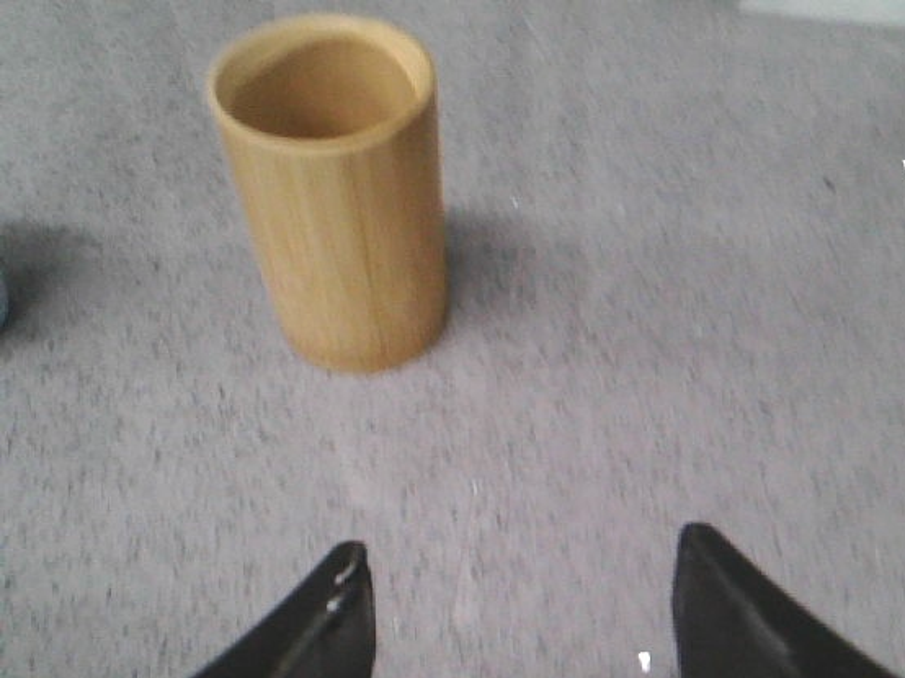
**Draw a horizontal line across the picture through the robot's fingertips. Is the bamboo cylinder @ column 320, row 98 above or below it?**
above

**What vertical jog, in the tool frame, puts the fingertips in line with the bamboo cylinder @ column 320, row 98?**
up: 6.0cm

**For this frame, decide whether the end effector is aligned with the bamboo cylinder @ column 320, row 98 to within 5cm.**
no

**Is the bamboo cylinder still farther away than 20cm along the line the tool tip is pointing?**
yes

